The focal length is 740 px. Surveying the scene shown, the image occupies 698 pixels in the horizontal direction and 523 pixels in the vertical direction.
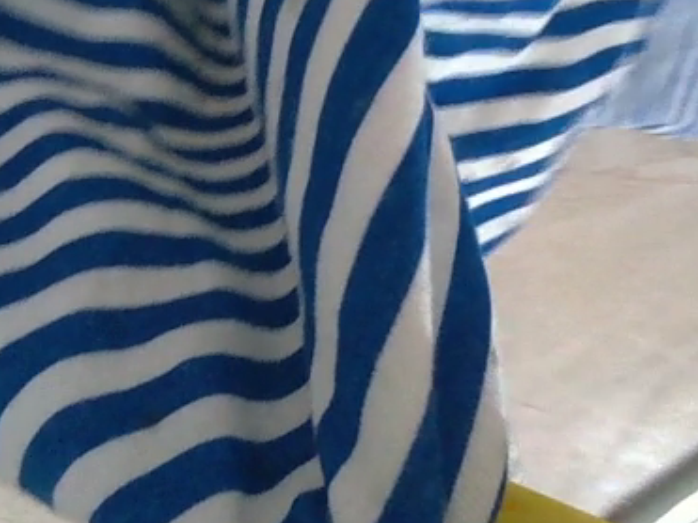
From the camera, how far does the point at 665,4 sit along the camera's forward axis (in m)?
0.224

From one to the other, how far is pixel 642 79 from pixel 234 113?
0.453 ft

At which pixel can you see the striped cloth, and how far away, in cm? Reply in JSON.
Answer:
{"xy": [206, 149], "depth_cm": 19.5}

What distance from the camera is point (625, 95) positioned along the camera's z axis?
0.793 feet

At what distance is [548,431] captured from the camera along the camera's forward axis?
28.7cm

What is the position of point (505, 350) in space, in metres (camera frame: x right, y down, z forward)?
(0.057, 0.032, 0.265)

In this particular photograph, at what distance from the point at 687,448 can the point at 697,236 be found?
104mm

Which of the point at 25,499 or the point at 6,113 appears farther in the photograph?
the point at 25,499

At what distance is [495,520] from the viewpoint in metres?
0.074

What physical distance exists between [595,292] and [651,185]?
4.5 cm

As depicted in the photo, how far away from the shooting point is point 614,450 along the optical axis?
0.304 metres

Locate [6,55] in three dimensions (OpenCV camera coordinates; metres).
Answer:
(-0.082, -0.050, 0.183)

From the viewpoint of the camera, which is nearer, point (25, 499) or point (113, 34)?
point (113, 34)

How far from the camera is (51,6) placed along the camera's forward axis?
0.601 ft

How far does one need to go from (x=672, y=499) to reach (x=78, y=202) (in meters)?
0.287

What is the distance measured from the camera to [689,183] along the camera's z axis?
0.892ft

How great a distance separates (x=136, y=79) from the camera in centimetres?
19.3
